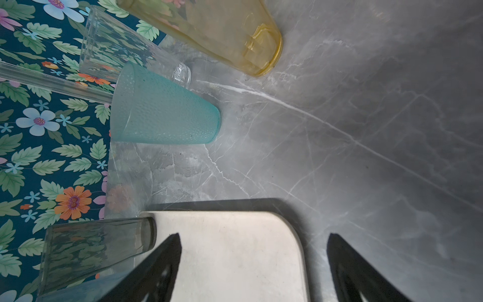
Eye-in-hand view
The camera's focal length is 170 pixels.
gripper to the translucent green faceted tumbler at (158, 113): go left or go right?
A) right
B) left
B
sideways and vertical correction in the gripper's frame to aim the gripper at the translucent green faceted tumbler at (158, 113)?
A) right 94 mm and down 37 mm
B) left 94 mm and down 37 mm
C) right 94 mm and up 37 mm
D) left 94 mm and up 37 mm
D
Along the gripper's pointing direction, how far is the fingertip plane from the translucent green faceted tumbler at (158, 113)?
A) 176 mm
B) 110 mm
B
